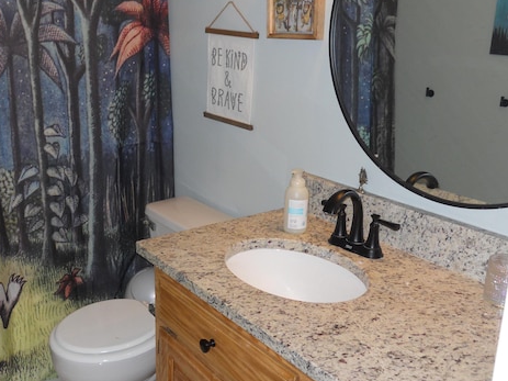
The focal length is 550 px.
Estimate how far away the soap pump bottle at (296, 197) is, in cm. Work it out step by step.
Endpoints: (298, 169), (294, 233)
Actual span ≈ 18.1 cm
Span in the image = √((298 − 294)² + (233 − 169)²) = 64 px
Distance = focal length × actual span / span in the image = 550 × 18.1 / 64 = 155.5 cm
